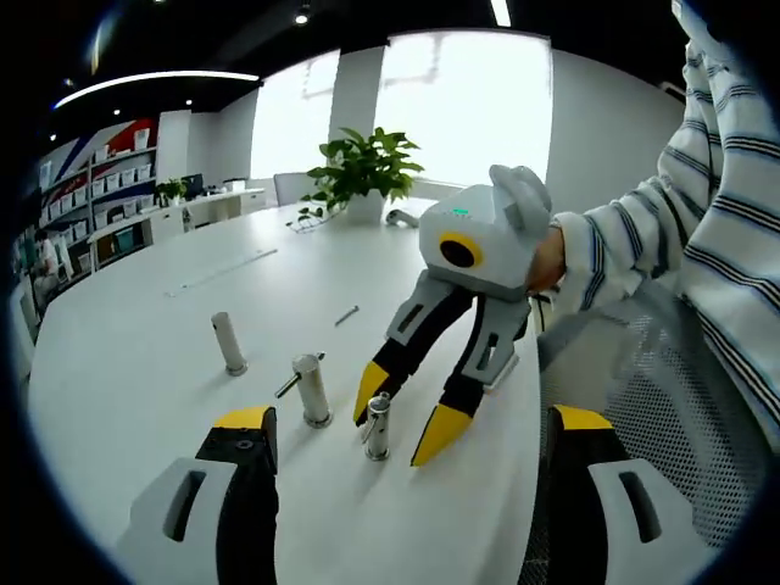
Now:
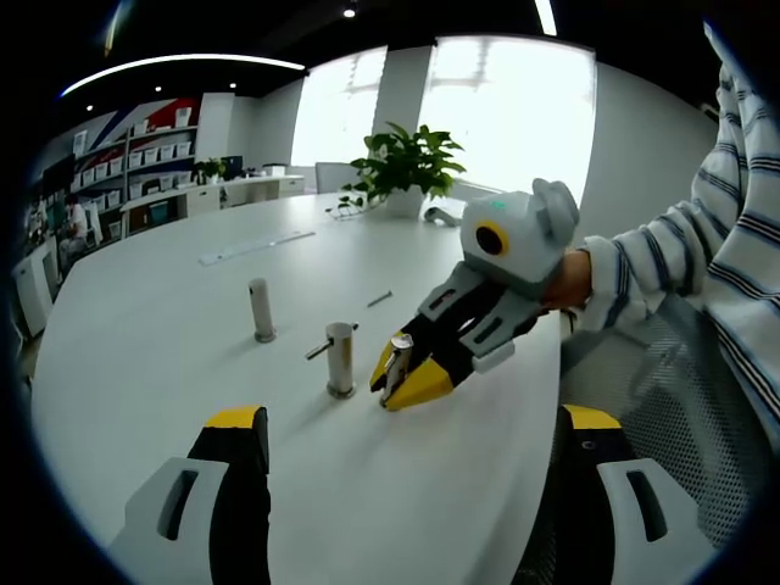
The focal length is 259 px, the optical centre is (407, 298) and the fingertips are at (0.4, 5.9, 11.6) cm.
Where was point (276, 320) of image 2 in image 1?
[245, 350]
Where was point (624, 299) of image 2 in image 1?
[600, 277]
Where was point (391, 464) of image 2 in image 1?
[382, 491]
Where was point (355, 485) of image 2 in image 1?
[349, 515]
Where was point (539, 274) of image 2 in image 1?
[518, 278]
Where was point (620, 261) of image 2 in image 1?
[594, 237]
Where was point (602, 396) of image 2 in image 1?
[582, 379]
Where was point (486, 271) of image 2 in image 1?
[456, 280]
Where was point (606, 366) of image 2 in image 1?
[584, 348]
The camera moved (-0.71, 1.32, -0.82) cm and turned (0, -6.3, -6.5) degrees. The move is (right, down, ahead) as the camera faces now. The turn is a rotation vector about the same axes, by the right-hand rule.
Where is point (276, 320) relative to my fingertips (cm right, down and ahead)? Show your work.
Same point in image 1: (245, 350)
Lens distortion: too large to triangulate
Estimated depth ≈ 27.5 cm
Right of the camera ≈ -15.4 cm
Down from the camera ≈ 2.6 cm
Offset = (right, down, depth) − fingertips = (-15.4, 2.6, 27.5) − (0.4, 5.9, 11.6) = (-15.8, -3.3, 15.9) cm
Between the fingers? no
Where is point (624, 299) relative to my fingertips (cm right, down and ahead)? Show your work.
Same point in image 1: (600, 277)
Lens distortion: too large to triangulate
Estimated depth ≈ 17.9 cm
Right of the camera ≈ 20.3 cm
Down from the camera ≈ 0.1 cm
Offset = (right, down, depth) − fingertips = (20.3, 0.1, 17.9) − (0.4, 5.9, 11.6) = (19.9, -5.8, 6.3) cm
Between the fingers? no
